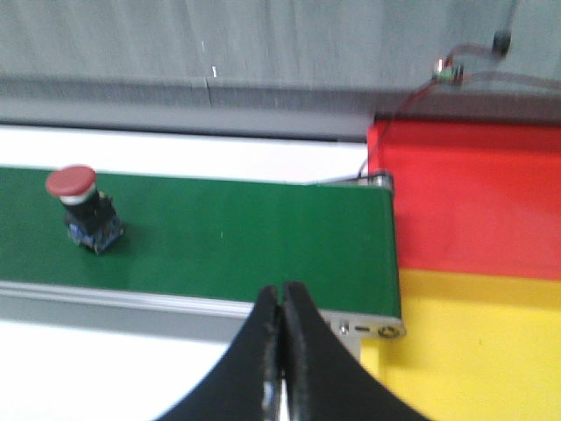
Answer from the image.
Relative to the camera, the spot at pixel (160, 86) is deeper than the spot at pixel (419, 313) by 18cm.
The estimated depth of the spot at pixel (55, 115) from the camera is 65cm.
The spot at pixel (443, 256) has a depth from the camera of 45cm.
